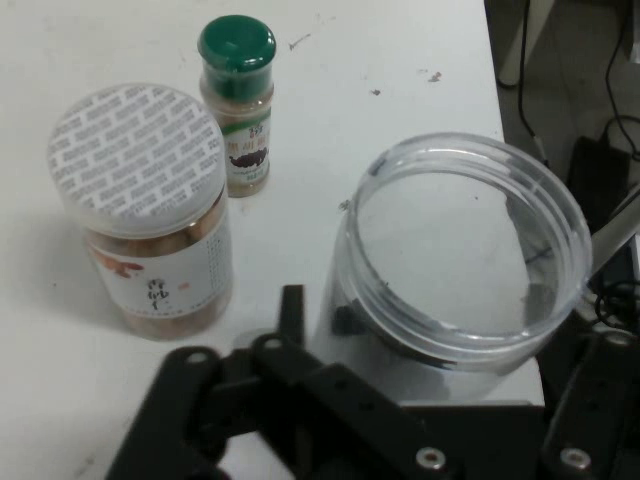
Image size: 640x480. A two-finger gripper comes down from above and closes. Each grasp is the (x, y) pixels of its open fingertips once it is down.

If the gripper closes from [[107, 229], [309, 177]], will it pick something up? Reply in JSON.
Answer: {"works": false, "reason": "finger_hits_object"}

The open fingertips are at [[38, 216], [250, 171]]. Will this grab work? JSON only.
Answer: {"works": true}

